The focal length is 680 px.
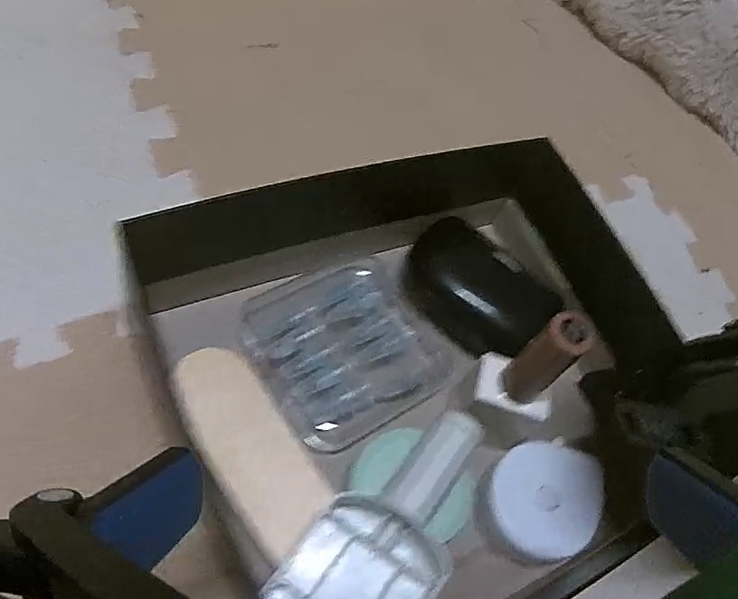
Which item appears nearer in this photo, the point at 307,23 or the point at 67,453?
the point at 67,453

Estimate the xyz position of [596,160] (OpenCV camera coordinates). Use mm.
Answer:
(146, -90, 412)

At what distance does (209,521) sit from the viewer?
0.244m

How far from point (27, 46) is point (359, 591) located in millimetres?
340

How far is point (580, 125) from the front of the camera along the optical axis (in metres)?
0.426

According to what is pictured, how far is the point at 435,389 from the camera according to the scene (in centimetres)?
29.2

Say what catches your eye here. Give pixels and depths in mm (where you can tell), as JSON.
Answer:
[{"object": "black box", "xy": [617, 253], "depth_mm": 281}, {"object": "white round tin", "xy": [544, 501], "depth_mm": 263}, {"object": "mint round compact", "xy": [381, 463], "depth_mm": 257}, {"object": "wooden stick", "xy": [246, 452], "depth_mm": 246}, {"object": "clear plastic case", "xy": [345, 352]}, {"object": "brown tube", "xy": [544, 361], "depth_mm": 231}]

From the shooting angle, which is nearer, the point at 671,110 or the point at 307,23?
the point at 307,23

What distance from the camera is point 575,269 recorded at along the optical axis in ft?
1.013

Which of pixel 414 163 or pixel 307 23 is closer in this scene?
pixel 414 163

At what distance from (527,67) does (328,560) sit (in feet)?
1.180

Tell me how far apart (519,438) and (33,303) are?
0.218 m

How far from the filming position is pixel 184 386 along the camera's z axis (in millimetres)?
252

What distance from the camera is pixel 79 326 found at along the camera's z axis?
27.0 centimetres

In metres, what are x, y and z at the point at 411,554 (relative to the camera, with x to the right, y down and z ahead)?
(0.014, 0.088, 0.223)

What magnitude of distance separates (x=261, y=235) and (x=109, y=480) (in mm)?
115

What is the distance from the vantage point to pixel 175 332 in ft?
0.905

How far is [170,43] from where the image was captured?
1.206 feet
